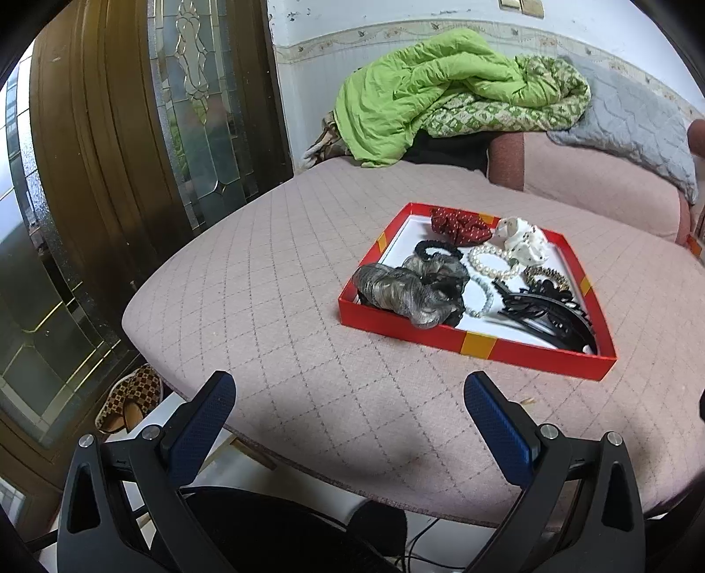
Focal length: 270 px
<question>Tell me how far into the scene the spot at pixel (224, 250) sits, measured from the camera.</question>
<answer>16.4 in</answer>
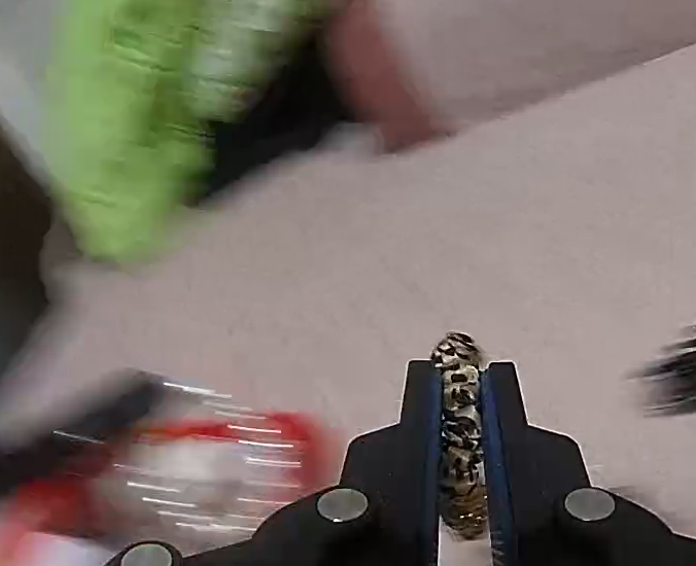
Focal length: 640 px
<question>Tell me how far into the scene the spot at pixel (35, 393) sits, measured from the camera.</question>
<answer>29.7 in</answer>
